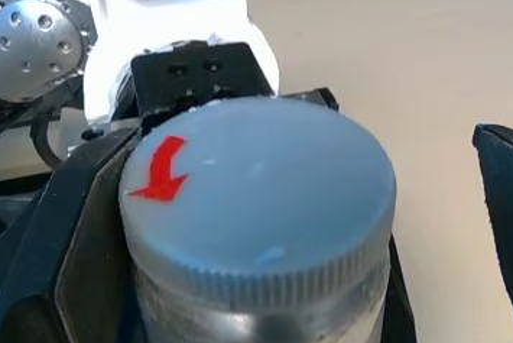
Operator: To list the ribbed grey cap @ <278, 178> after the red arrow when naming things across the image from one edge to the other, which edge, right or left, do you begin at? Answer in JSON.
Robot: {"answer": "left"}
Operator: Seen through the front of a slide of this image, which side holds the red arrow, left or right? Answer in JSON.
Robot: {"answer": "left"}
